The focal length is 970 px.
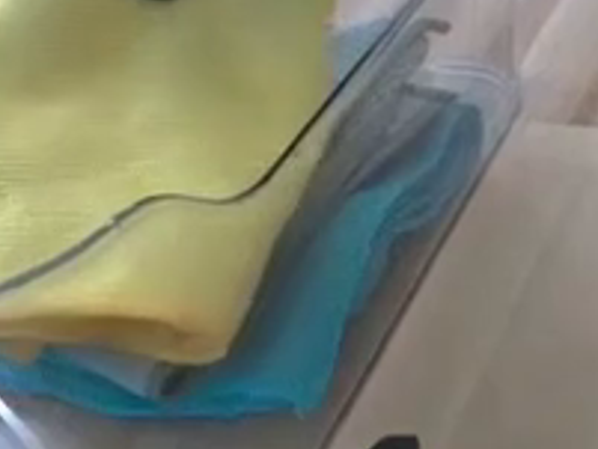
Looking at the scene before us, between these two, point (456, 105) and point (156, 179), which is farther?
point (456, 105)

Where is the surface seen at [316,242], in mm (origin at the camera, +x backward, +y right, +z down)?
(-275, 6, 5)

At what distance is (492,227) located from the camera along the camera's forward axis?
1.000 ft

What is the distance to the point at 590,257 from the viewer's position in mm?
281

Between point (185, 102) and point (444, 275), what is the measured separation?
0.098 m

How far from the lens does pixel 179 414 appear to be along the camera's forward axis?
270 mm

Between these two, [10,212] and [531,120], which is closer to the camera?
[10,212]

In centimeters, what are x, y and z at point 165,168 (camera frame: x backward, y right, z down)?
(-23.4, -3.0, -1.2)

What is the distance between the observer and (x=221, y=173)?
236mm

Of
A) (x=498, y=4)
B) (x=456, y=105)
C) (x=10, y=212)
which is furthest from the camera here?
(x=498, y=4)

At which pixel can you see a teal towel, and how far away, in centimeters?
(322,319), 26.3 centimeters

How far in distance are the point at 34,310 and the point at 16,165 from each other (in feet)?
0.124

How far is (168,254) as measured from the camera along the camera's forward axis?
0.214 m

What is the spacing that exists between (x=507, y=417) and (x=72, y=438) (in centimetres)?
12.4

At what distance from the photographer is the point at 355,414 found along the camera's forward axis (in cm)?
26.1

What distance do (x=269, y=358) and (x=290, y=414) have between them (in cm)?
2.1

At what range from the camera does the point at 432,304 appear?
0.933 ft

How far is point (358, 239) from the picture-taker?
0.276 m
